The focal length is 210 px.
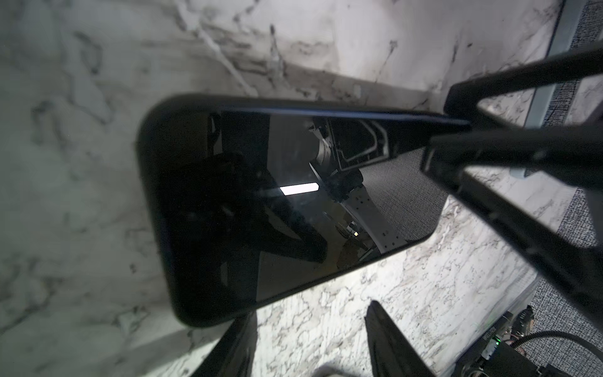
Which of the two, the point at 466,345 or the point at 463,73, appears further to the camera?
the point at 466,345

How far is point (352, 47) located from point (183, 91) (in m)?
0.063

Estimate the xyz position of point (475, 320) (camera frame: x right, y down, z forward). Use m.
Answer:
(0.249, 0.179, 0.317)

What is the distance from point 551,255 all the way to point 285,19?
0.117 metres

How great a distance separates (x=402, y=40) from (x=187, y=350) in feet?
0.504

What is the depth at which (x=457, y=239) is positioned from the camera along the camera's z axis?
0.191 meters

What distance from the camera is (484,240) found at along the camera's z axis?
231 millimetres

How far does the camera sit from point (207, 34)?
59 mm

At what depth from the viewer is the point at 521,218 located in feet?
0.253

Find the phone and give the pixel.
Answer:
(294, 212)

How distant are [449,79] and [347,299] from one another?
13.4cm

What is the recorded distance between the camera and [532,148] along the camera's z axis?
0.206 feet

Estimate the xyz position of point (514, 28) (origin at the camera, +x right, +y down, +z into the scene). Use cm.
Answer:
(13.2, -10.0, 13.6)

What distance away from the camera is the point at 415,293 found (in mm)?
181

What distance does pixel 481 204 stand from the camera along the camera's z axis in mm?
82

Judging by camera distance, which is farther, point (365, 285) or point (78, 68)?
point (365, 285)

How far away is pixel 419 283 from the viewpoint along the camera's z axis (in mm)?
178
